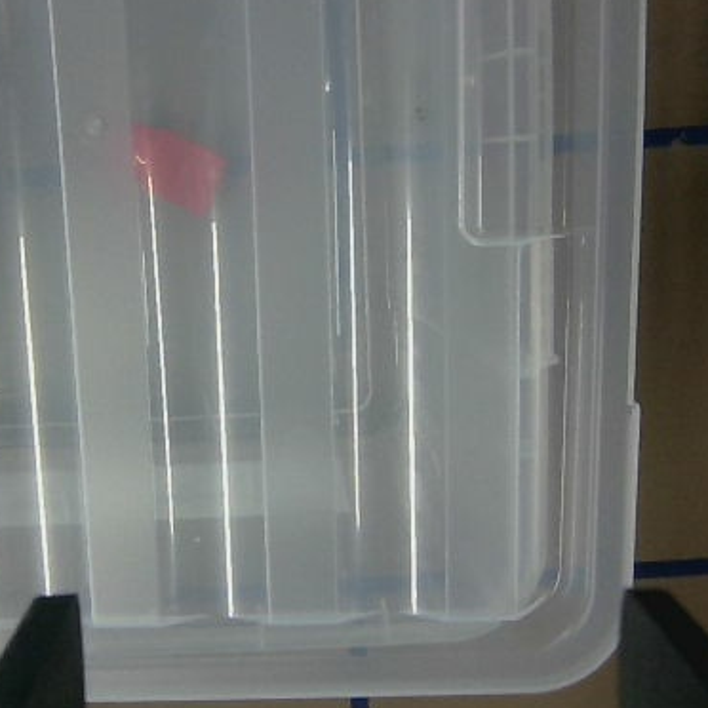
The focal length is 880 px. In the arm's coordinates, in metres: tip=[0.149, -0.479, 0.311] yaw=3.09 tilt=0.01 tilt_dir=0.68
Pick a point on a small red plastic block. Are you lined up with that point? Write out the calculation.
Small red plastic block: at (185, 170)
Spot straight below the gripper: (309, 343)
Gap right in the image ≈ -0.054 m
Gap up in the image ≈ 0.089 m
Image right, in the arm's axes = (cos(yaw), sin(yaw)) = (cos(3.09), sin(3.09)) = (-0.999, 0.052)
Image up, in the arm's axes = (-sin(yaw), cos(yaw)) = (-0.052, -0.999)
Move = gap right × image right + gap up × image up = -0.054 × (-0.999, 0.052) + 0.089 × (-0.052, -0.999) = (0.049, -0.092) m
Target = tip + move = (0.149, -0.479) + (0.049, -0.092) = (0.198, -0.571) m
Length of the move = √(0.049² + (-0.092)²) = 0.104 m
Lined up (within 0.02 m)? 0.104 ≥ 0.02, so no
